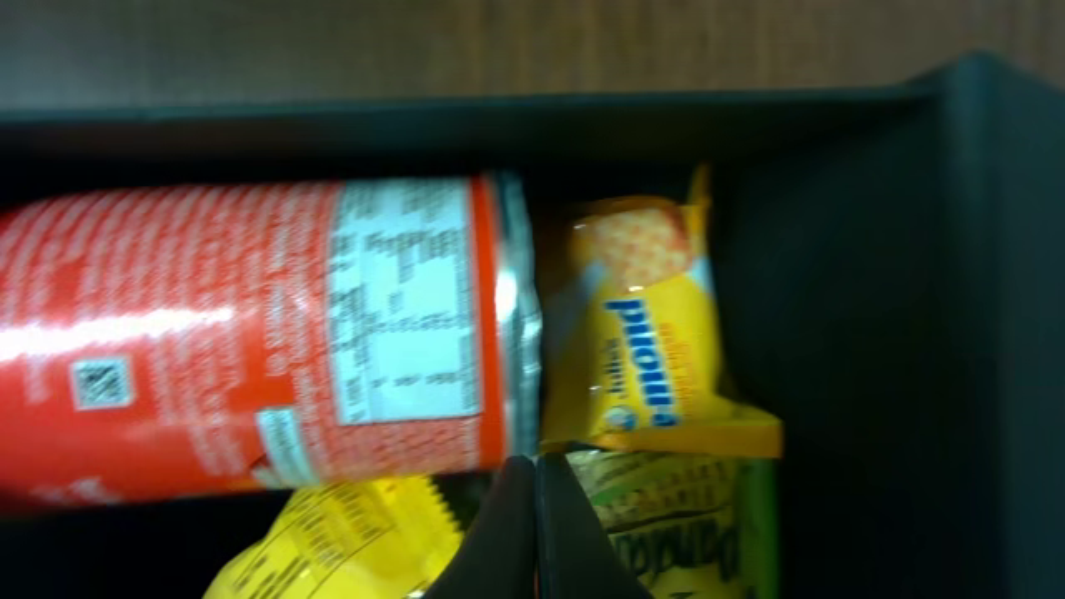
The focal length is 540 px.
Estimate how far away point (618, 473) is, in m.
0.14
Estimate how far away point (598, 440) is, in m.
0.13
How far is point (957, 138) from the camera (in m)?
0.08
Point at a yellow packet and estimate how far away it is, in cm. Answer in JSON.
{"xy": [623, 258], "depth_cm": 13.6}
